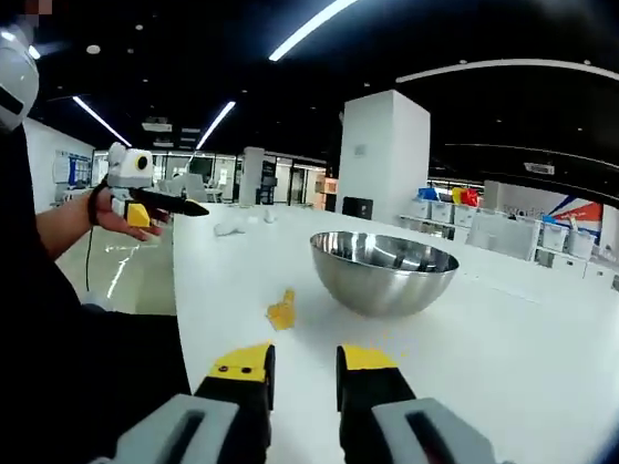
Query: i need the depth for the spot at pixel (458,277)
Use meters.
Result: 0.470 meters.
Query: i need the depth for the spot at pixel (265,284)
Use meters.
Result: 0.362 meters.
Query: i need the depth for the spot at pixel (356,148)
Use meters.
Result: 3.413 meters.
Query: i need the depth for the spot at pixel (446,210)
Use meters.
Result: 2.336 meters.
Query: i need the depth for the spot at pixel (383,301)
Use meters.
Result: 0.224 meters.
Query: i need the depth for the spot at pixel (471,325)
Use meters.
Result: 0.255 meters.
